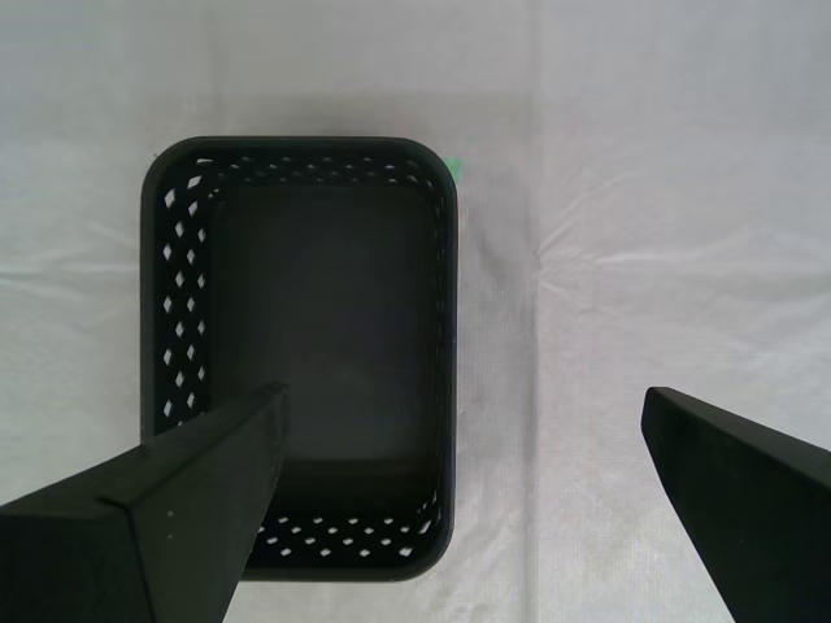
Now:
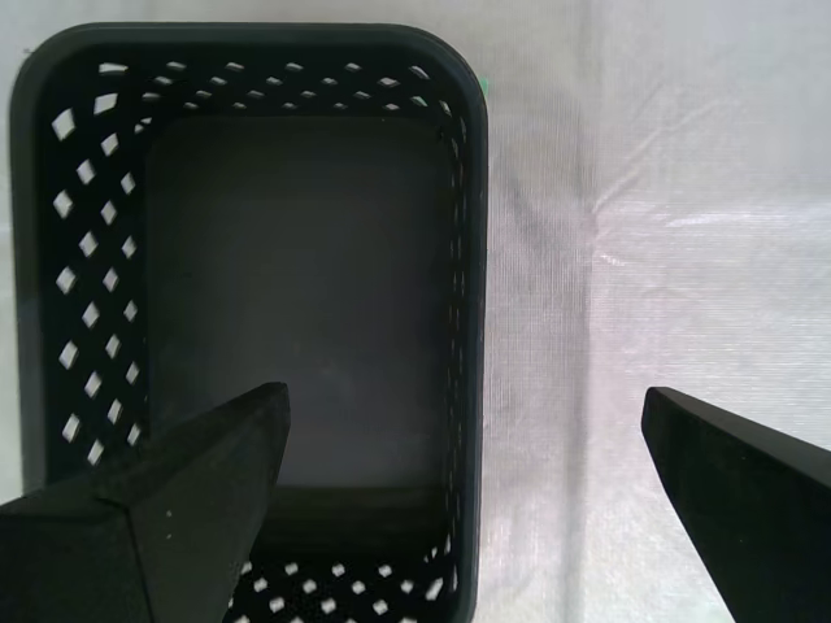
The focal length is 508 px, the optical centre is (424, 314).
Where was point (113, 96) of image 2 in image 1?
[199, 177]
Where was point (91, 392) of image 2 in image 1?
[178, 385]
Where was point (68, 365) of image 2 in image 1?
[167, 363]
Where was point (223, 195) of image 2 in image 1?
[269, 242]
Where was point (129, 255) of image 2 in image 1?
[201, 286]
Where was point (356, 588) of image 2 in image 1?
[367, 531]
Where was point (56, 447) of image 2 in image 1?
[159, 420]
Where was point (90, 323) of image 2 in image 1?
[179, 335]
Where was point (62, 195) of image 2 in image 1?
[167, 246]
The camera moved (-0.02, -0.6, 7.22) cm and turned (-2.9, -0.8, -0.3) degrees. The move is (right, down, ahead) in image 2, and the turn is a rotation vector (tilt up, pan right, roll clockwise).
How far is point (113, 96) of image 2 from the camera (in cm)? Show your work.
Same point in image 1: (199, 177)
Lens distortion: small
Corrected for the turn = (199, 177) rotated by (2.9, 0.8, 0.3) degrees = (205, 149)
Parallax in x = 205 − 113 = 92 px
Pixels from centre = 205 − 424 = -219 px
Depth = (focal length × move right − pixels from centre × move ahead) / parallax = (508 × (-0.02) − (-219) × 7.22) / 92 = (-10.16 − (-1581.18)) / 92 = 1571.02 / 92 = 17.1 cm
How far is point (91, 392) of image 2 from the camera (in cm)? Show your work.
Same point in image 1: (178, 385)
Lens distortion: small
Corrected for the turn = (178, 385) rotated by (2.9, 0.8, 0.3) degrees = (188, 357)
Parallax in x = 188 − 91 = 97 px
Pixels from centre = 188 − 424 = -236 px
Depth = (focal length × move right − pixels from centre × move ahead) / parallax = (508 × (-0.02) − (-236) × 7.22) / 97 = (-10.16 − (-1703.92)) / 97 = 1693.76 / 97 = 17.5 cm
